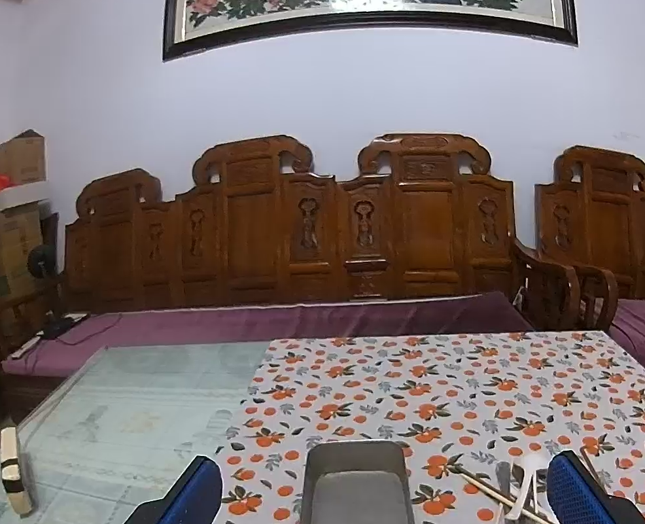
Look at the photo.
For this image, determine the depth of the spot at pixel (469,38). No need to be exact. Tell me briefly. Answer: Around 1.4 meters.
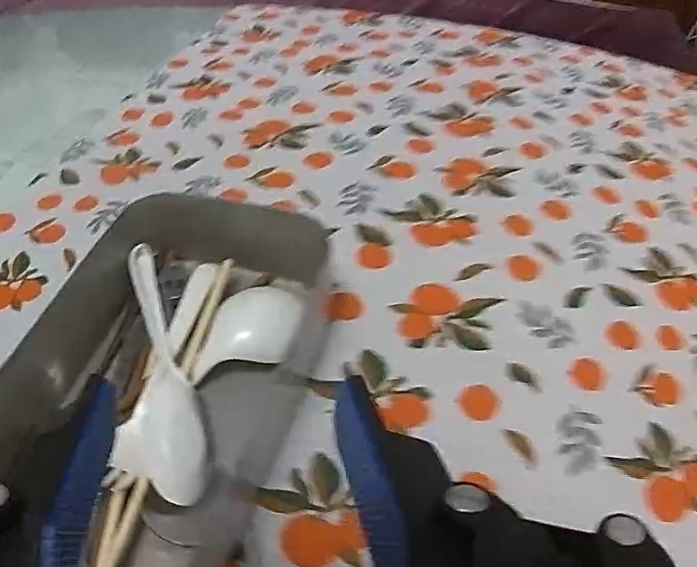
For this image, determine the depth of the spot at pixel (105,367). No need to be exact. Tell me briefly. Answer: Around 0.3 meters.
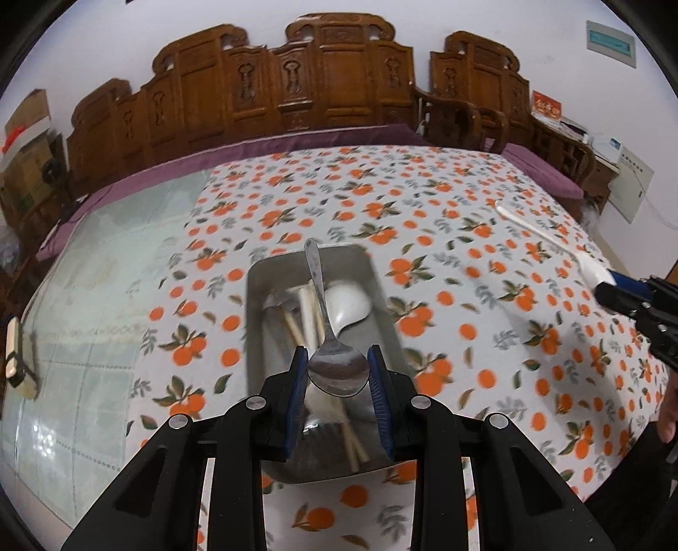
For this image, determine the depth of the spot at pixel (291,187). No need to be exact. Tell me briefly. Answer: Around 0.5 meters.
